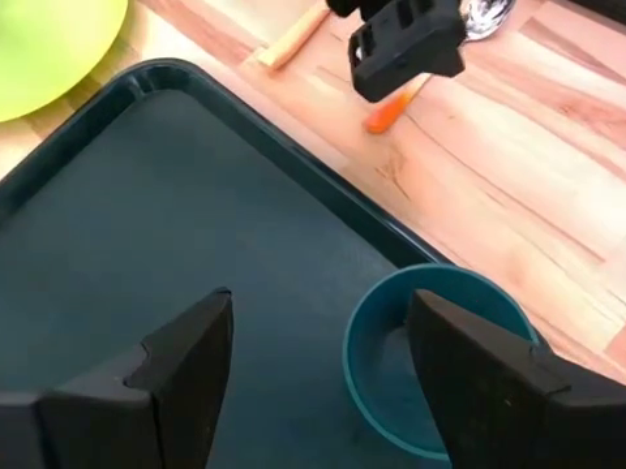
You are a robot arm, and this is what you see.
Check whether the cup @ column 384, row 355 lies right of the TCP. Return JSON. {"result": true}
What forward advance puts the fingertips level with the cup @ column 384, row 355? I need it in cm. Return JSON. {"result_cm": 13}
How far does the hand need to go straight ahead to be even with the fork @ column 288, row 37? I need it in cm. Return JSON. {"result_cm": 35}
